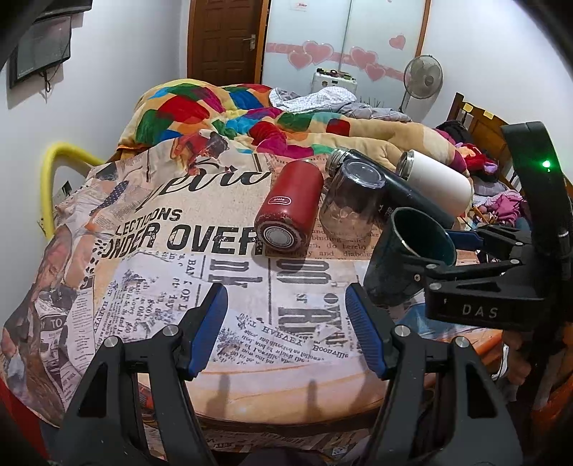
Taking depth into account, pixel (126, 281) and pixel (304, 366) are 8 in apart.
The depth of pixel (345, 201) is 9 in.
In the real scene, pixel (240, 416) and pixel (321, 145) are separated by 26 in, point to point.
